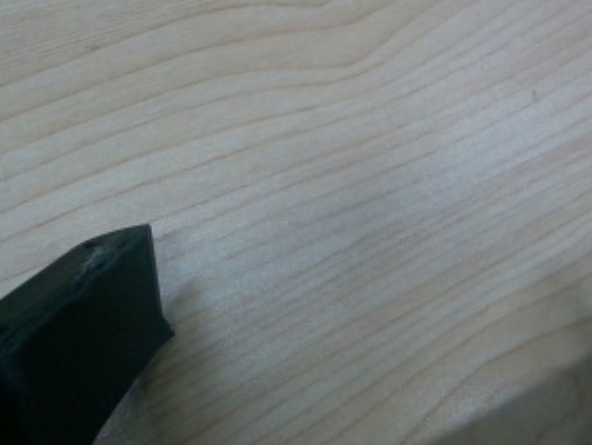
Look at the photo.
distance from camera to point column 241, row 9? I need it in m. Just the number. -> 0.139
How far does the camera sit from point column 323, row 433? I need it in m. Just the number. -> 0.087
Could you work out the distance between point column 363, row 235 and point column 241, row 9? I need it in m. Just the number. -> 0.081
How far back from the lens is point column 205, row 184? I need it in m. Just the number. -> 0.114
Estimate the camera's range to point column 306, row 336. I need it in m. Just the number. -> 0.096
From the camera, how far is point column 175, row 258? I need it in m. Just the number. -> 0.106
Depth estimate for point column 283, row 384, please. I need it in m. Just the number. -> 0.092
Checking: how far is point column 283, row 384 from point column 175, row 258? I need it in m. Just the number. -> 0.037
